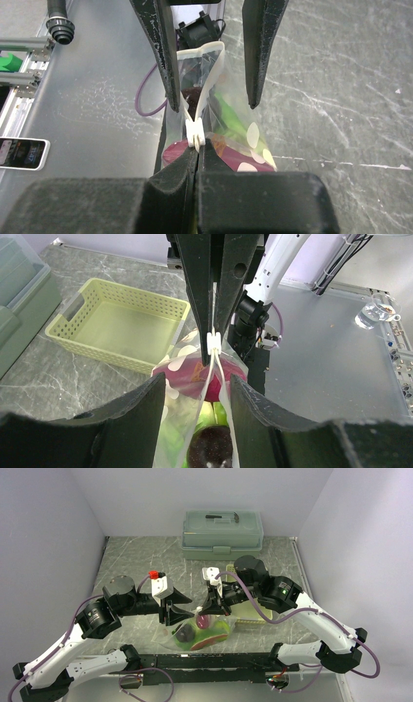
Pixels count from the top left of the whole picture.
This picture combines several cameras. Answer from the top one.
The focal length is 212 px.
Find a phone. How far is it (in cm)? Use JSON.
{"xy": [22, 153], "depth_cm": 52.5}
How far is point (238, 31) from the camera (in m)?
0.59
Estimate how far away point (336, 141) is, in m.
0.47
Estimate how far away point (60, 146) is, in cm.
53.3
